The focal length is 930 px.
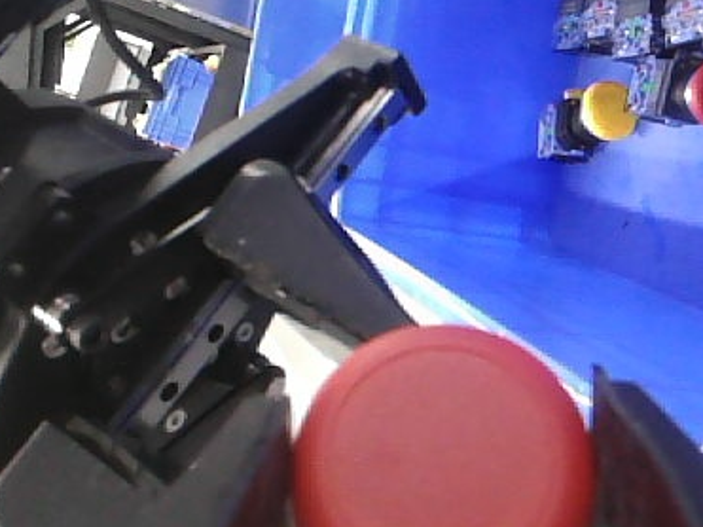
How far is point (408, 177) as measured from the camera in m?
0.62

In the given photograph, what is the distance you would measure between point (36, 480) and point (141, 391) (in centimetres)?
2.6

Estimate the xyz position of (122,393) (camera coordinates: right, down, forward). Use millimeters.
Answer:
(-45, 26, 193)

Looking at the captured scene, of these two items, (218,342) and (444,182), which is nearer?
(218,342)

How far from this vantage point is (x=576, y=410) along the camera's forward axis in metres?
0.11

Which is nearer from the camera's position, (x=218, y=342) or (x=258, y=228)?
(x=258, y=228)

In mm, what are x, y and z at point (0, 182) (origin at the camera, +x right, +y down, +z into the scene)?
(-67, -16, 187)

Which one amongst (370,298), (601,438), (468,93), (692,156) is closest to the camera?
(601,438)

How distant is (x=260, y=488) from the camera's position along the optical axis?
95 millimetres

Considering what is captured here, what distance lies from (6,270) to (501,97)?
0.50 metres

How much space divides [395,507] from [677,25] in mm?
458

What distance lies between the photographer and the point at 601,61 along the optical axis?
597mm

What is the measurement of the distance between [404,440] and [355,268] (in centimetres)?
7.3

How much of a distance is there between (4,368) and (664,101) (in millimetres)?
410

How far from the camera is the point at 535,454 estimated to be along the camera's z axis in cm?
10.4

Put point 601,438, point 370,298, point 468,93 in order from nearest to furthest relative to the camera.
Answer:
1. point 601,438
2. point 370,298
3. point 468,93

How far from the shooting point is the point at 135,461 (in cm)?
17.9

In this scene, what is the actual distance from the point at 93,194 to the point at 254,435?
9.6 centimetres

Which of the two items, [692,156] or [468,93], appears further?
[468,93]

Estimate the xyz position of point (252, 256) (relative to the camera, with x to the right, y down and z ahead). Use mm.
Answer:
(-19, -1, 179)

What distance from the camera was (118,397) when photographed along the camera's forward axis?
0.631 ft

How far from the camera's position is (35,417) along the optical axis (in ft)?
0.61

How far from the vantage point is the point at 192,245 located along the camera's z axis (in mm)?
194
